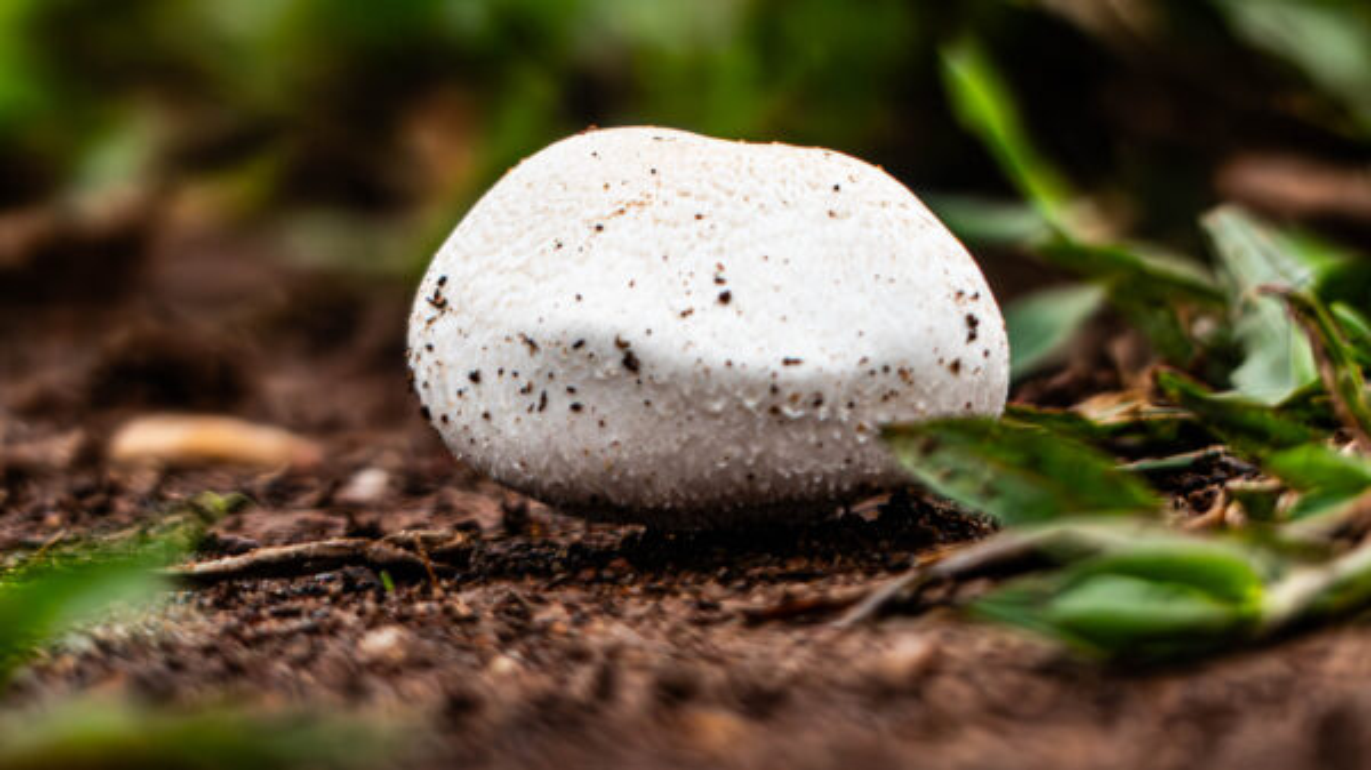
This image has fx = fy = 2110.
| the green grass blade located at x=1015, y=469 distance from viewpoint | 16 cm |
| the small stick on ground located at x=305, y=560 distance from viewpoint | 19 cm |
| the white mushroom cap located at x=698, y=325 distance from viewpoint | 18 cm |
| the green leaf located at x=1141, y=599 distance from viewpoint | 15 cm |
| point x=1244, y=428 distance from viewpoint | 18 cm |
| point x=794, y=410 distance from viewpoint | 18 cm |
